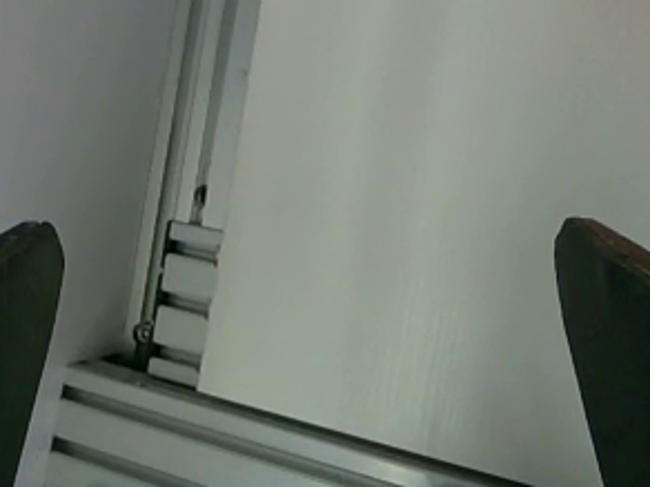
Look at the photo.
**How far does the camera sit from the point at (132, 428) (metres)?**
0.487 m

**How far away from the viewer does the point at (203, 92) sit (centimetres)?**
48.4 cm

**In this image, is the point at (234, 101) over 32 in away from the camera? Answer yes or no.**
No

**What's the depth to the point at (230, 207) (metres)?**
0.465 m

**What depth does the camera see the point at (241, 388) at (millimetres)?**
464 mm

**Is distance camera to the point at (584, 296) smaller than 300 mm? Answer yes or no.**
Yes

